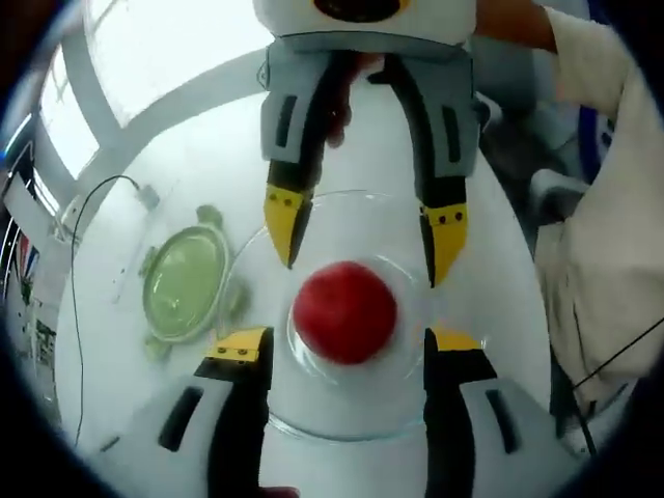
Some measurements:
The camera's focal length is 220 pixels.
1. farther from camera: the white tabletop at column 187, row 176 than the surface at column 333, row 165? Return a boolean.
True
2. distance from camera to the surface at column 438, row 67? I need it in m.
From the lens, the surface at column 438, row 67 is about 0.071 m away.
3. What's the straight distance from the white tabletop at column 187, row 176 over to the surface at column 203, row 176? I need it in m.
Measured in 3D, the distance from the white tabletop at column 187, row 176 to the surface at column 203, row 176 is 0.065 m.
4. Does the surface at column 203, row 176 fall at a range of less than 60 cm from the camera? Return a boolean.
True
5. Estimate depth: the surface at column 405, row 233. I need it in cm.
The distance between the lens and the surface at column 405, row 233 is 20.9 cm.
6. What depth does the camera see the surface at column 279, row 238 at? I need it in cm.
Measured from the camera, the surface at column 279, row 238 is 12.6 cm away.
